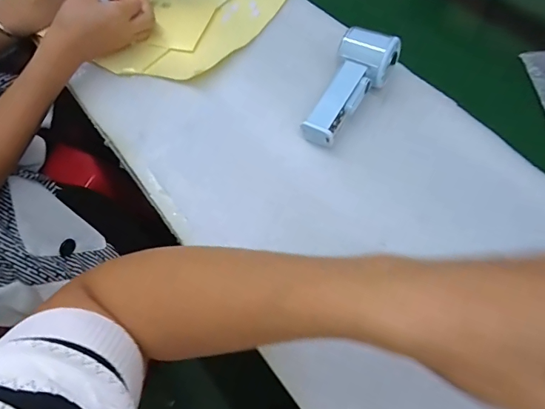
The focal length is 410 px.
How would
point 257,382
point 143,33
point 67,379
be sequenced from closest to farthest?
point 67,379, point 257,382, point 143,33

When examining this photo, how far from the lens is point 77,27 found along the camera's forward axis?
489 millimetres

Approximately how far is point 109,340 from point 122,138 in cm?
30.0

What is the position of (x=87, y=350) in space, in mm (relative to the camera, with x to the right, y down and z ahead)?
(-102, 81, 228)

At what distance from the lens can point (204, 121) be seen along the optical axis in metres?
0.483

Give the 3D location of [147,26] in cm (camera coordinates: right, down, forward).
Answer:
(-16.6, -23.6, 54.8)

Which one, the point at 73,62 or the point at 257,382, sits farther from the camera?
the point at 73,62

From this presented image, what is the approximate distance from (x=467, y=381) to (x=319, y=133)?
1.029ft

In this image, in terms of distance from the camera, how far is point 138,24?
53.7 centimetres

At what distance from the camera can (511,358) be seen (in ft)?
0.558

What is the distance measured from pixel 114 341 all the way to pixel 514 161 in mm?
421

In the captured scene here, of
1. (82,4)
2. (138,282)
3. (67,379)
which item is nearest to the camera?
(67,379)

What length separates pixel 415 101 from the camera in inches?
19.26

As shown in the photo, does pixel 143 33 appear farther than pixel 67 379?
Yes

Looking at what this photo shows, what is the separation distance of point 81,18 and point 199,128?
0.197m

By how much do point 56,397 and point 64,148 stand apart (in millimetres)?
628

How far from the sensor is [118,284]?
0.918 feet

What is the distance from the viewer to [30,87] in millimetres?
478

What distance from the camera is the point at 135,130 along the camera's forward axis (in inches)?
19.12

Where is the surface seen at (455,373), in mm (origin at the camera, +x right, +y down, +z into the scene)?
(81, 75, 183)

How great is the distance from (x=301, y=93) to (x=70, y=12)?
0.961ft

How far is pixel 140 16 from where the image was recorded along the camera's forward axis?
0.537 m

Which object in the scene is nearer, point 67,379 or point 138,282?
point 67,379
